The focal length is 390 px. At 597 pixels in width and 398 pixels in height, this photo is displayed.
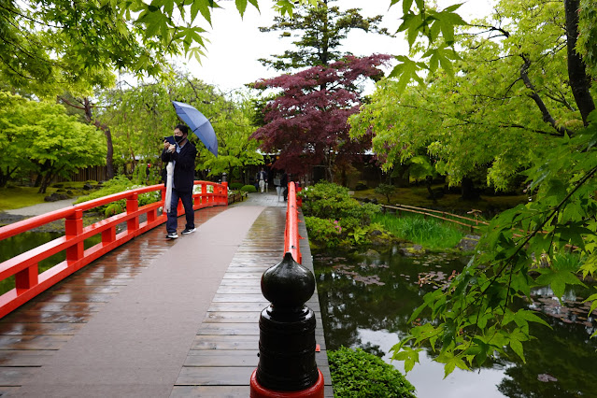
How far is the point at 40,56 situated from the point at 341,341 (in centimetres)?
806

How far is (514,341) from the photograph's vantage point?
5.56ft

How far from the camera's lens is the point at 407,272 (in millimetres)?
9938

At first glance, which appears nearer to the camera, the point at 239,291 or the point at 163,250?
the point at 239,291

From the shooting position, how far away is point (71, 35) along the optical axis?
5.52 meters

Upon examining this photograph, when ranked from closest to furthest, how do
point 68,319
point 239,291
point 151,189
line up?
point 68,319, point 239,291, point 151,189

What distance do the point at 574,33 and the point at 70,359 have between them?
614 centimetres

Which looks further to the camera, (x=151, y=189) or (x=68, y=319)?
(x=151, y=189)

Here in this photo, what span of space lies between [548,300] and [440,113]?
4.50 metres

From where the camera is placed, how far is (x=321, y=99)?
14.0 meters

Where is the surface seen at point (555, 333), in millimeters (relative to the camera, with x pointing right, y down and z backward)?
(4414, 2303, -6637)

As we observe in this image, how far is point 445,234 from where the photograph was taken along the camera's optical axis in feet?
41.4

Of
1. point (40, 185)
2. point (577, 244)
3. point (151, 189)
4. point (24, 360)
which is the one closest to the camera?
point (577, 244)

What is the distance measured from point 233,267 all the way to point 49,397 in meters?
3.01

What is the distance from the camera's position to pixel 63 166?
941 inches

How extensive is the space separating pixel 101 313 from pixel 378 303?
571 cm

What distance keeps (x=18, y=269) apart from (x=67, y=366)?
5.25 ft

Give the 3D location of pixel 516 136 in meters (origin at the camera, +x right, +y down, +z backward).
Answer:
(4.07, -1.16, -7.22)

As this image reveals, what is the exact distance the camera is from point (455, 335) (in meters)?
1.55

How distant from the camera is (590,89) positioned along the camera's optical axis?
4.62 meters

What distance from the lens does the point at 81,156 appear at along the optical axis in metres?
23.5

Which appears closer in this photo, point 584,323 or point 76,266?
point 76,266

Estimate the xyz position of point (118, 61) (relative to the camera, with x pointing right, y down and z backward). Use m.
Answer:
(-2.83, -2.17, -6.07)
